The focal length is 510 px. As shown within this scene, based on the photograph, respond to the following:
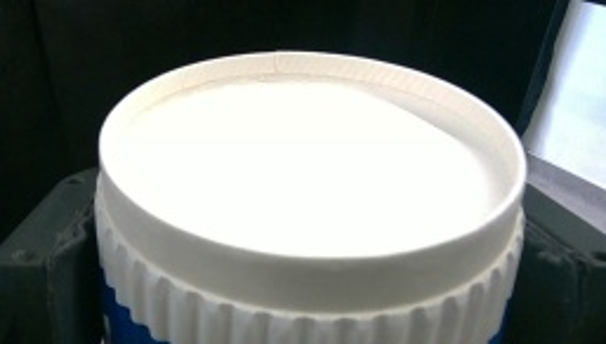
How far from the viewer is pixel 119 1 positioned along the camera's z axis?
1.116m

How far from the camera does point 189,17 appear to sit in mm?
1219

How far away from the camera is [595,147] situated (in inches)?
69.00

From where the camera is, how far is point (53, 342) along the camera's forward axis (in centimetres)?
6.5

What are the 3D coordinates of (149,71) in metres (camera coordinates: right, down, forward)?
(-0.380, -0.248, 1.230)

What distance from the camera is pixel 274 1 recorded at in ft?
4.356

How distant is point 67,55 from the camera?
43.72 inches

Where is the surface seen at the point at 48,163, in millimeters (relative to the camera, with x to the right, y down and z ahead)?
(-627, -20, 1198)

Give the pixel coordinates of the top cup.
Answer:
(312, 241)

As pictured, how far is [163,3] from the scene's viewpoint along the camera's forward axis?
1169 mm

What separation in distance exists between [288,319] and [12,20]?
1184mm

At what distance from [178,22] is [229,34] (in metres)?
0.145

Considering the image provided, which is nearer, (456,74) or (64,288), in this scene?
(64,288)

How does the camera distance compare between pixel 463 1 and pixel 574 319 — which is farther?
pixel 463 1

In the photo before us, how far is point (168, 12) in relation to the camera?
1.186 meters

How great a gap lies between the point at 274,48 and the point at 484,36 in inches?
21.81

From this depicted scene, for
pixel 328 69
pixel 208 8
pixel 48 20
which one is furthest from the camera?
pixel 208 8

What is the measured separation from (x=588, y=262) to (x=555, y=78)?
191.1 cm
